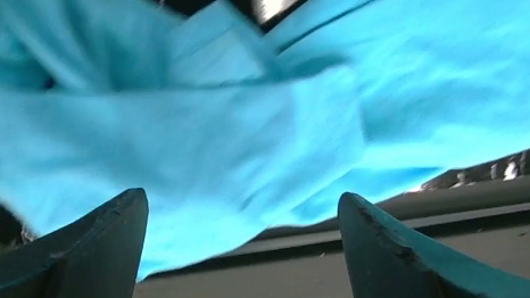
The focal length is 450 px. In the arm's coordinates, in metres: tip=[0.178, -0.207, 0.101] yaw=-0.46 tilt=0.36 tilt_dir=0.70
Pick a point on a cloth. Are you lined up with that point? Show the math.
Cloth: pixel (225, 121)
Going straight down, the gripper lands at: (229, 144)
Offset right in the picture ≈ -0.001 m
Offset up in the picture ≈ 0.009 m
Picture right, in the arm's axes = (cos(yaw), sin(yaw)) = (cos(-0.46), sin(-0.46)) = (0.896, -0.444)
Picture up, in the arm's axes = (-sin(yaw), cos(yaw)) = (0.444, 0.896)
Move = offset right · picture right + offset up · picture up = -0.001 · (0.896, -0.444) + 0.009 · (0.444, 0.896) = (0.003, 0.009) m
Goal = tip + move = (0.178, -0.207) + (0.003, 0.009) = (0.181, -0.198) m
Length of the move = √(0.003² + 0.009²) = 0.009 m
Lined up (within 0.02 m)? 0.009 < 0.02, so yes
